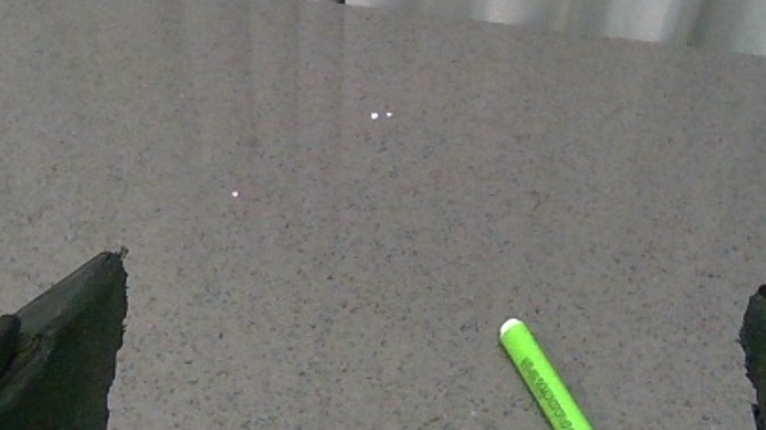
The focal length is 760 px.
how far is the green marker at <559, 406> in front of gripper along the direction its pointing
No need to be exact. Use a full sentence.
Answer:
Ignoring sideways offset, the green marker at <559, 406> is ahead of the fingertips along the approach axis by 16 cm.
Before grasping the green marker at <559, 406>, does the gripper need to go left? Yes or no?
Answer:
no
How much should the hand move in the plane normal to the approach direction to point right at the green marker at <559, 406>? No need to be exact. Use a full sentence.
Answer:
Aligning the claw with the green marker at <559, 406> in the tool frame takes 8 cm right and 21 cm down.
